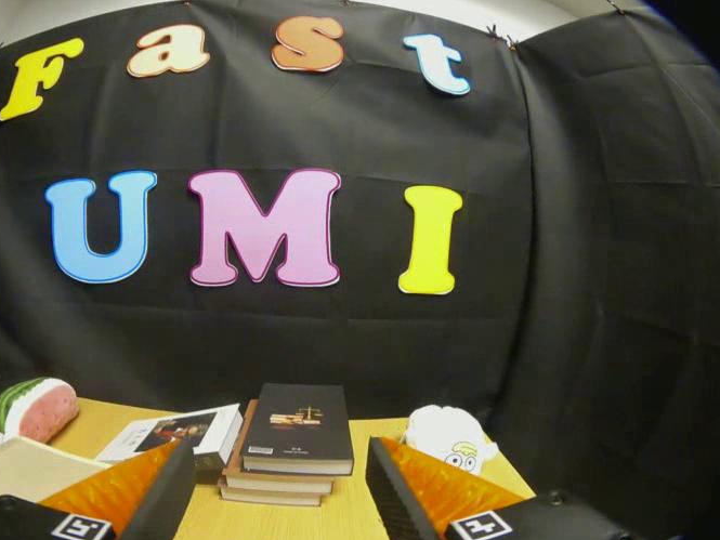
Seen from the camera, point x=87, y=103 lies at a depth of 641 mm.
Measured from the camera, point x=504, y=503 is 81 mm away.
Point x=36, y=421 and point x=504, y=503 sit about 785 mm from each other.
Of the two, point x=36, y=421 and point x=327, y=331, the one nearest the camera is point x=36, y=421.
Looking through the camera, point x=330, y=413 is about 576 mm away.
The segment joining point x=327, y=331 and point x=330, y=413 has a length of 321 mm.
